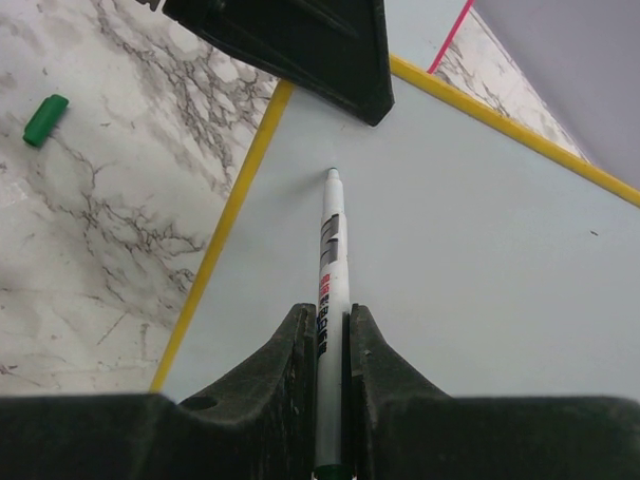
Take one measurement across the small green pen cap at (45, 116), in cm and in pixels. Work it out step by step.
Real span ≈ 4.2 cm
Endpoints: (28, 144), (59, 96)
Apparent span = √((59 - 28)² + (144 - 96)²) = 57 px
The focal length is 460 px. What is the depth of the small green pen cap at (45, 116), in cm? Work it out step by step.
Depth = focal length · real span / apparent span = 460 · 4.2 / 57 = 33.9 cm
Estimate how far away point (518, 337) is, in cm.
28.8
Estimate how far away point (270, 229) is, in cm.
22.1
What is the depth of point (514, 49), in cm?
61.9
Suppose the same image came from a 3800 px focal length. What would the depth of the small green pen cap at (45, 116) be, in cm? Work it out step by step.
Depth = focal length · real span / apparent span = 3800 · 4.2 / 57 = 280.0 cm
